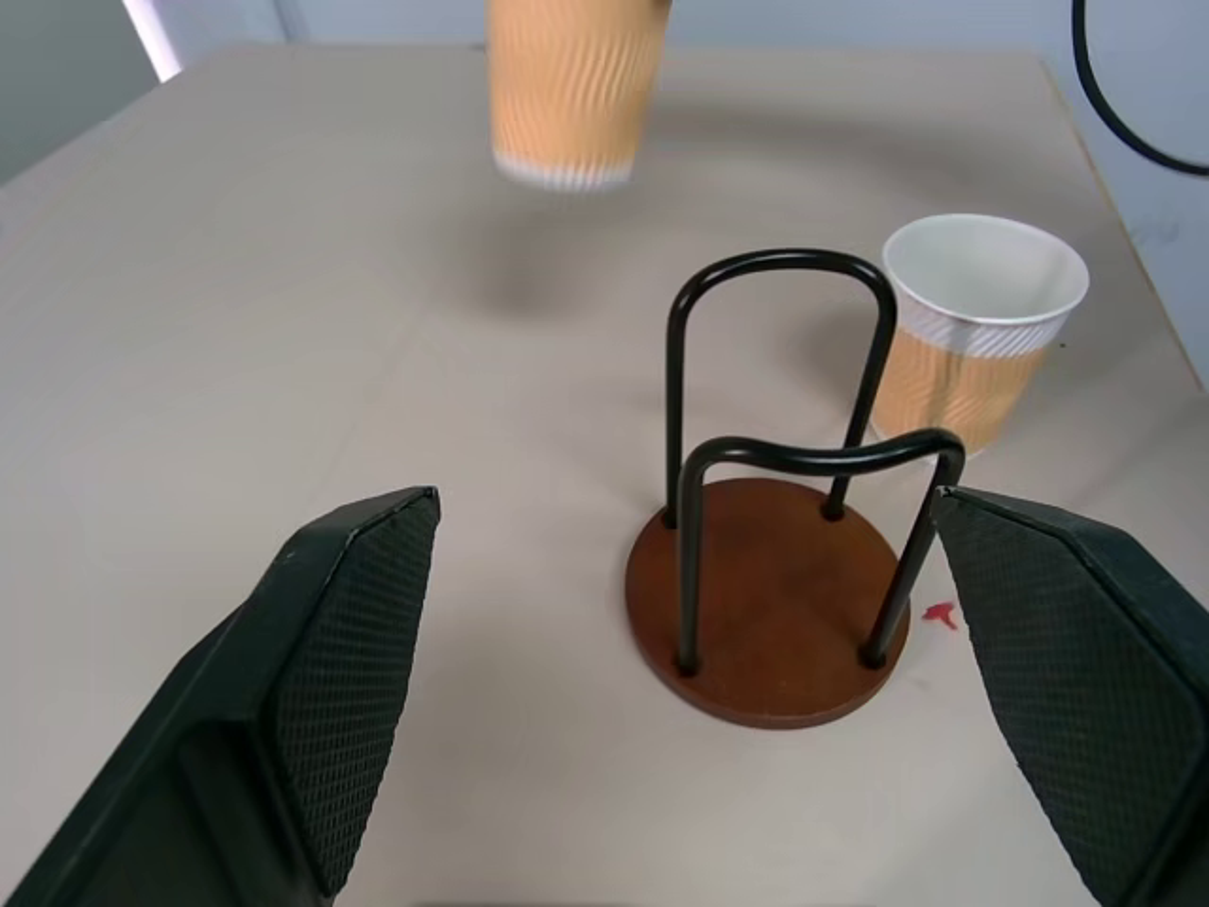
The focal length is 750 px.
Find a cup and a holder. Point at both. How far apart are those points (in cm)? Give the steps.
Cup: pixel (573, 65), depth ≈ 24.3 cm
Holder: pixel (766, 567), depth ≈ 28.1 cm
Difference in the image plane ≈ 18.5 cm
Depth difference = 28.1 - 24.3 = 3.8 cm
Straight-line distance = √(difference in the image plane² + depth difference²) = √(18.5² + 3.8²) = 18.9 cm
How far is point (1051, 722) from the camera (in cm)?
7.8
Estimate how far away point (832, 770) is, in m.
0.238
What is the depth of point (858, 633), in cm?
26.0
